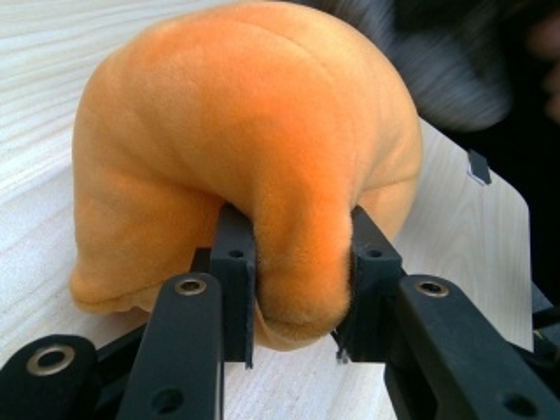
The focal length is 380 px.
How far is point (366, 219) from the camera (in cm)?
9.3
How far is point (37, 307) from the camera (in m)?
0.142
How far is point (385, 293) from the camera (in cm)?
7.7
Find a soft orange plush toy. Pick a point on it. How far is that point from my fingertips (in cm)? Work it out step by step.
Where the fingertips would meet: at (287, 235), depth ≈ 11.4 cm
Soft orange plush toy: at (245, 111), depth ≈ 7.7 cm
Forward = object depth - fingertip depth = 7.7 - 11.4 = -3.7 cm
Right of the fingertips ≈ -1.2 cm
Down from the fingertips ≈ -2.7 cm
Straight-line distance = √(forward² + right² + down²) = √((-3.7)² + (-1.2)² + (-2.7)²) = 4.7 cm
